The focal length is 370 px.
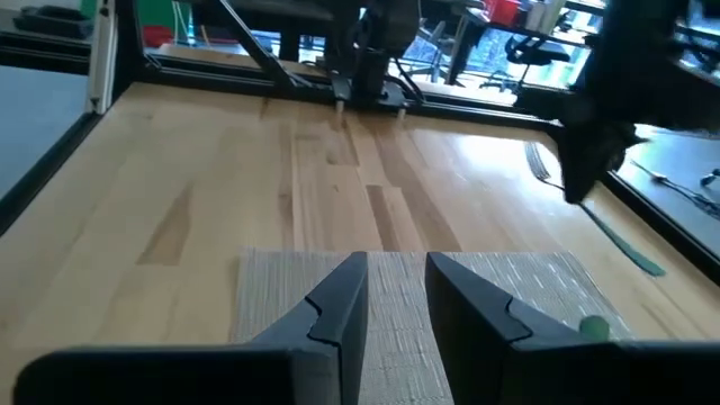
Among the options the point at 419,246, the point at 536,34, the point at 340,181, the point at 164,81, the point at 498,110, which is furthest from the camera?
the point at 536,34

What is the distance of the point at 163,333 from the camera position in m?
0.248

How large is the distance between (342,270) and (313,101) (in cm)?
54.9

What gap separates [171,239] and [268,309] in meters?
0.115

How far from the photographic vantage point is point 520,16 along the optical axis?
85.53 inches

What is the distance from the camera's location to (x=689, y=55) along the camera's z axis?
26.2 centimetres

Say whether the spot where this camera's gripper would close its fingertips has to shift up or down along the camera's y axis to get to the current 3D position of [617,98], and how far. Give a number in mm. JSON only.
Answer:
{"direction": "up", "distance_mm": 101}

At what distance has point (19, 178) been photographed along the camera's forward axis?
0.334 meters

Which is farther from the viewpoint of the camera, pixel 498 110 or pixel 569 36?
pixel 569 36

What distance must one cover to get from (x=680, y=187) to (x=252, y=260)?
10.615 feet

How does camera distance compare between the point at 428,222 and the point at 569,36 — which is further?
the point at 569,36

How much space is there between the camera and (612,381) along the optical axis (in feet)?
0.122

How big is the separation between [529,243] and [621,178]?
28.1cm

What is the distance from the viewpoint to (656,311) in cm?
36.6

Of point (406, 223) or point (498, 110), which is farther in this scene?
point (498, 110)

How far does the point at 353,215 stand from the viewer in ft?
1.295

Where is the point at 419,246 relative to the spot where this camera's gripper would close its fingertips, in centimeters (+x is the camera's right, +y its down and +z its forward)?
(4.2, 2.7, 26.7)

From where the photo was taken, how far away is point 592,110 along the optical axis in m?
0.298

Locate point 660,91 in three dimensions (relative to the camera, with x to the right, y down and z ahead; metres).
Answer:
(0.220, -0.083, 0.271)

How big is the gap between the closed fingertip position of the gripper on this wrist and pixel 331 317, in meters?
0.046

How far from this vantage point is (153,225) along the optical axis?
0.325 metres

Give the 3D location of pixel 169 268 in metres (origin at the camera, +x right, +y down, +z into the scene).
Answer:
(-0.160, 0.053, 0.293)

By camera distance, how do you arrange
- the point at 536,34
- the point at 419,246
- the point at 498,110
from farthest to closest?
the point at 536,34 > the point at 498,110 > the point at 419,246

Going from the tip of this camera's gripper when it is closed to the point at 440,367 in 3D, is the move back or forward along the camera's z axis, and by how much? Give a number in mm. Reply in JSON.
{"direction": "forward", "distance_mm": 149}

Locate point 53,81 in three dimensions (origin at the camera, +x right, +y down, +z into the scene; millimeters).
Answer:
(-423, -163, 487)

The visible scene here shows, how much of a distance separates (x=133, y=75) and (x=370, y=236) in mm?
438

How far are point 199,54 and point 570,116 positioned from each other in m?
0.597
